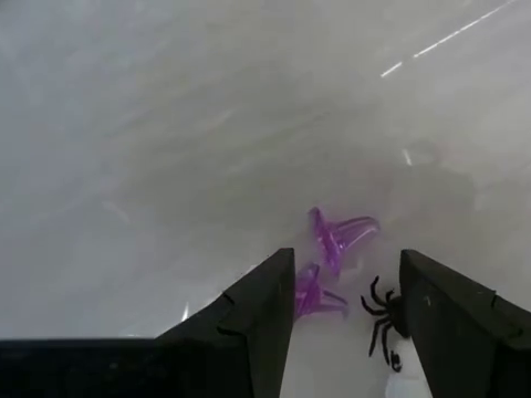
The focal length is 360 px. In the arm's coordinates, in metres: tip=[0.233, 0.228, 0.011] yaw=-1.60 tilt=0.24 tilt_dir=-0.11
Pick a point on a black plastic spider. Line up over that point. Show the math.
Black plastic spider: at (393, 304)
Going straight down, the gripper lands at: (344, 252)
Gap right in the picture ~ 0.018 m
Gap up in the picture ~ -0.019 m
Picture right, in the arm's axes = (cos(yaw), sin(yaw)) = (cos(-1.60), sin(-1.60)) = (-0.029, -1.000)
Picture up, in the arm's axes = (-sin(yaw), cos(yaw)) = (1.000, -0.029)
Move = gap right * picture right + gap up * picture up = 0.018 * (-0.029, -1.000) + (-0.019) * (1.000, -0.029) = (-0.020, -0.017) m
Goal = tip + move = (0.233, 0.228) + (-0.020, -0.017) = (0.213, 0.211) m
Length of the move = sqrt((-0.020)**2 + (-0.017)**2) = 0.026 m
Lined up to begin with (within 0.02 m)? 0.026 >= 0.02, so no
